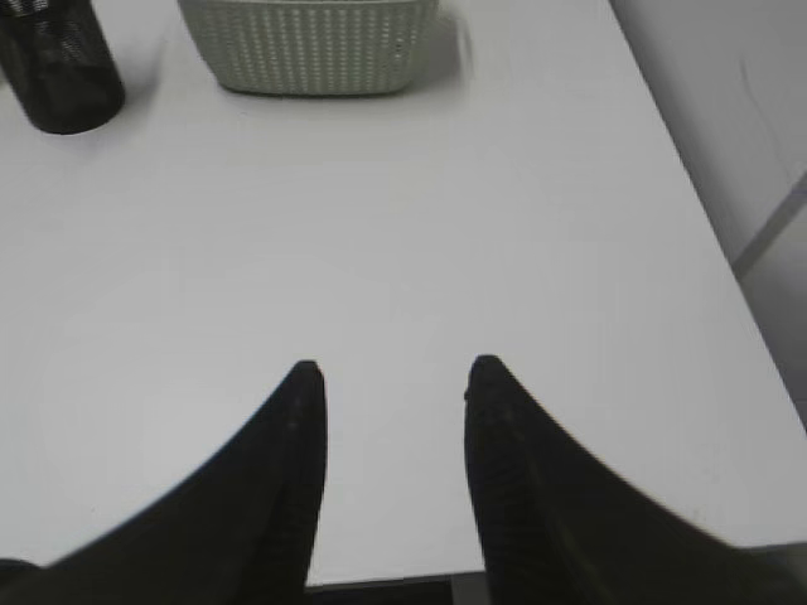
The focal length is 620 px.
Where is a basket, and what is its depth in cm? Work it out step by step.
Position in the image: (270, 47)
Edges: (198, 47), (425, 47)
Apparent size = 425 - 198 = 227 px
True size ≈ 17.3 cm
Depth = focal length × true size / apparent size = 620 × 17.3 / 227 = 47.3 cm
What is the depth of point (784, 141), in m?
0.419
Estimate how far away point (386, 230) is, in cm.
42.5
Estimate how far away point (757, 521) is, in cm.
31.8
